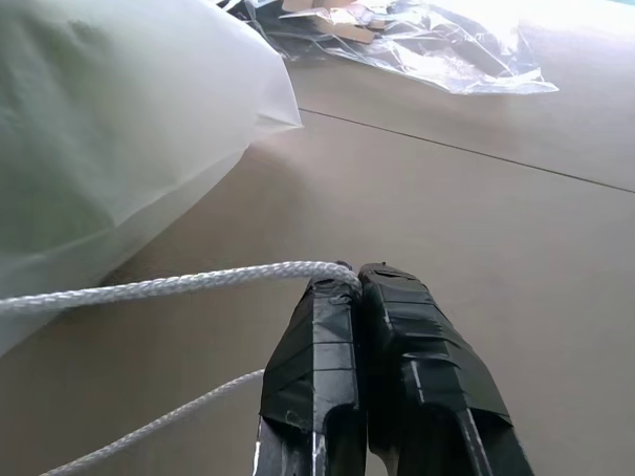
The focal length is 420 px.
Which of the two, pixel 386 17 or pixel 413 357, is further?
pixel 386 17

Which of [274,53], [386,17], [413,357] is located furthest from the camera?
[386,17]

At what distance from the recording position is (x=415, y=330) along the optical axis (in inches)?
2.60

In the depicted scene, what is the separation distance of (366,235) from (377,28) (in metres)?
0.184

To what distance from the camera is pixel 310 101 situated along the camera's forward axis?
26.6 centimetres

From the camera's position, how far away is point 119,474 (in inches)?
4.87

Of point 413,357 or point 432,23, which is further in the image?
point 432,23

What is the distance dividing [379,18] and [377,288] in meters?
0.289

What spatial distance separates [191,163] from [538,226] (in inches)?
7.19

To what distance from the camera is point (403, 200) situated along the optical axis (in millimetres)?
222

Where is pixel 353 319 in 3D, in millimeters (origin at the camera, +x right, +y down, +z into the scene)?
(6, 14, 74)

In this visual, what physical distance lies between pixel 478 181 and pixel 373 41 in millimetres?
136

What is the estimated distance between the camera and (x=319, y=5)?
0.965ft

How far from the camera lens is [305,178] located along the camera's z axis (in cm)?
22.1

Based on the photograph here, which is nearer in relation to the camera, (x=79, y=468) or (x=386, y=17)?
(x=79, y=468)

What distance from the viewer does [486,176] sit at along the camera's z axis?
0.809ft

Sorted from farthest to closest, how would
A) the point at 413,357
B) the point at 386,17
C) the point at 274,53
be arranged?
the point at 386,17 > the point at 274,53 > the point at 413,357

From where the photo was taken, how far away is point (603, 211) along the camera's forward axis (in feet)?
0.802

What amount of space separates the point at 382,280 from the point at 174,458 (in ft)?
0.313

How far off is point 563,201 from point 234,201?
0.189 metres

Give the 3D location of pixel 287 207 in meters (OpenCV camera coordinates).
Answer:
(-0.015, -0.015, 0.207)

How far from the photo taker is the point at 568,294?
7.88 inches

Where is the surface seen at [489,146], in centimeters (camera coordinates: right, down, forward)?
(11.0, -5.9, 26.8)
